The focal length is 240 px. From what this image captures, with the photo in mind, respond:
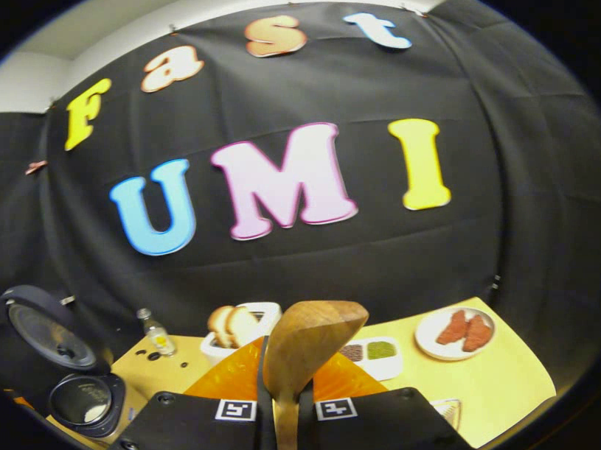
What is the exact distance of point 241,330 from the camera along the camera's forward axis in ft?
1.321

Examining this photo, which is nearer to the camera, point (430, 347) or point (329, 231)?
point (430, 347)

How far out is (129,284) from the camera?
0.671 metres

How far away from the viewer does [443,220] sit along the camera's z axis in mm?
655

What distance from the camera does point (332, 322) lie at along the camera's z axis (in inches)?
2.77

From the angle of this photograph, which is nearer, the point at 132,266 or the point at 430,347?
the point at 430,347

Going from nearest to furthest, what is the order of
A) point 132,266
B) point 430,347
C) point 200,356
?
point 430,347
point 200,356
point 132,266

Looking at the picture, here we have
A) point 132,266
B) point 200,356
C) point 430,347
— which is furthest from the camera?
point 132,266

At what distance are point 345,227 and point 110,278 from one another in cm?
88.0

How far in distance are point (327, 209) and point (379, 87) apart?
0.481m

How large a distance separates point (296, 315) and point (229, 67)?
80.4 cm

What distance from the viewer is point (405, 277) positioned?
0.677 m

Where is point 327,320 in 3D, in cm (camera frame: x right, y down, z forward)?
(0.9, 3.5, 7.1)

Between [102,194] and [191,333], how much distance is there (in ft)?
2.230

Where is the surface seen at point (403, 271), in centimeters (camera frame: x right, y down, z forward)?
(32.1, 16.1, 67.4)

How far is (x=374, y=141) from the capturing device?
618mm

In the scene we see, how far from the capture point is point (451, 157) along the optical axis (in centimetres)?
62.6

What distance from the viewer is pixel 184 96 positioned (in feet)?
1.914

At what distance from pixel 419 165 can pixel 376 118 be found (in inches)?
7.97

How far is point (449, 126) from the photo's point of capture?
61.1 centimetres

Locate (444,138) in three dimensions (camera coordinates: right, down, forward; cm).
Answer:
(47.4, -31.9, 61.7)

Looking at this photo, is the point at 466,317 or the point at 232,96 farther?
the point at 232,96

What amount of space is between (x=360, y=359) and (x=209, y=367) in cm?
40.2
